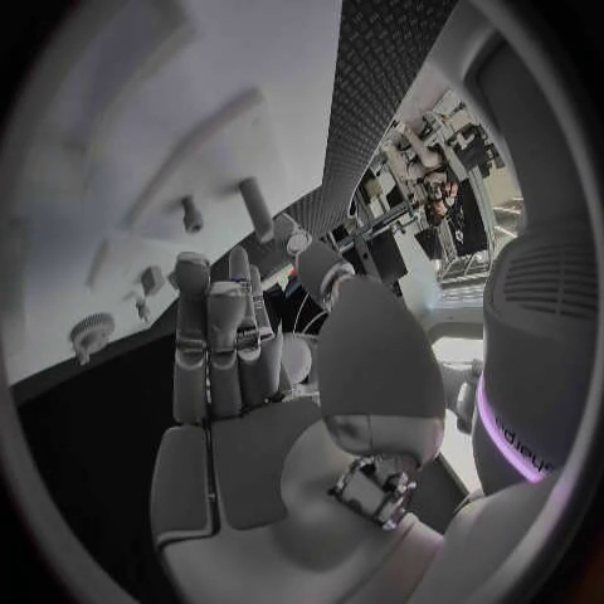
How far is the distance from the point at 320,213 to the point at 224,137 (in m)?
0.291

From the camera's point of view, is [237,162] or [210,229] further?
[210,229]

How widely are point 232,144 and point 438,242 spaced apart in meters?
3.154

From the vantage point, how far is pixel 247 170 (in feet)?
0.373

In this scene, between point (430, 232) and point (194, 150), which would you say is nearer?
point (194, 150)

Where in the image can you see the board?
(125, 102)

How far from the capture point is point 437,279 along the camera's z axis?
9.299 feet

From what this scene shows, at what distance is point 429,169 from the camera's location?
1.611m

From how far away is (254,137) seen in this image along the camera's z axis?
90 millimetres

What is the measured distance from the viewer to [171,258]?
14.6cm

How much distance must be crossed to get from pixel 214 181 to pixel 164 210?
0.040 meters

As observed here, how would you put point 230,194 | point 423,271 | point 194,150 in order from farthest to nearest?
1. point 423,271
2. point 230,194
3. point 194,150

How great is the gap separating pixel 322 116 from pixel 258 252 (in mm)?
252

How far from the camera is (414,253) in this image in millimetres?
2803

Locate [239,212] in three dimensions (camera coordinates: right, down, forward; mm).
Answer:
(-61, -75, 162)

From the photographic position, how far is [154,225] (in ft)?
0.309

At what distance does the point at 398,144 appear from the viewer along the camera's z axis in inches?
64.72

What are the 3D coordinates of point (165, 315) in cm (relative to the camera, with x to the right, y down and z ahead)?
(-27.1, 2.3, 28.4)
